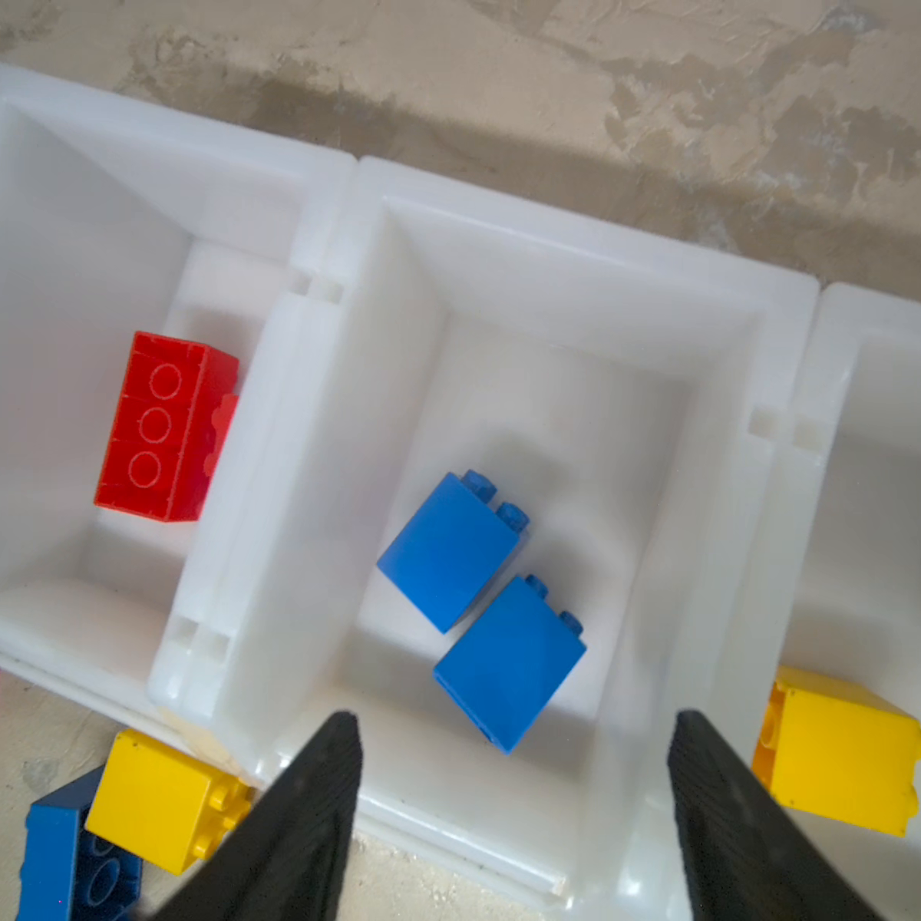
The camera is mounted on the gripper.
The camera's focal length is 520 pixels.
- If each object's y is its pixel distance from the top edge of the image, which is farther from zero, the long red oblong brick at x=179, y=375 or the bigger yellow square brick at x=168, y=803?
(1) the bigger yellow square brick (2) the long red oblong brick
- 1
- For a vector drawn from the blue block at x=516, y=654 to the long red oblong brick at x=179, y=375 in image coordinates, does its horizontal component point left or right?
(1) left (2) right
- 1
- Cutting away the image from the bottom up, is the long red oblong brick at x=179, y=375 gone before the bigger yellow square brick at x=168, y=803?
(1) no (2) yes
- 1
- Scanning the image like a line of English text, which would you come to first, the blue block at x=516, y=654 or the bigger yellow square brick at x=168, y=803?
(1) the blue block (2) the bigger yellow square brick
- 2
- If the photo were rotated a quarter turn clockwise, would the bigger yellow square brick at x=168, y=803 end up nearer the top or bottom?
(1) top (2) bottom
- 1
